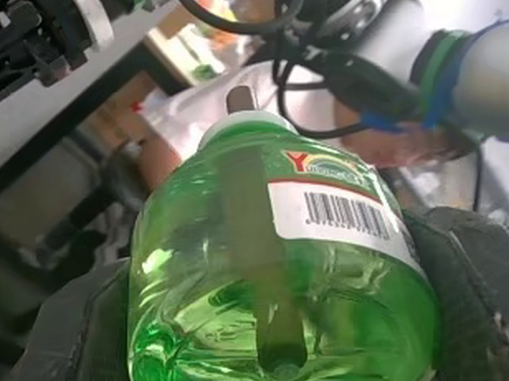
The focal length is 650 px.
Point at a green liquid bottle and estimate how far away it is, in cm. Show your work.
Position in the image: (285, 307)
Edge pixels: (131, 281), (425, 281)
Apparent span = 425 - 131 = 294 px
Actual span ≈ 3.8 cm
Distance from the camera = focal length · actual span / apparent span = 650 · 3.8 / 294 = 8.4 cm
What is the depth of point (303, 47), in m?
0.378
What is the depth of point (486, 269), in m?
0.077
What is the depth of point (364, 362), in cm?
8.8
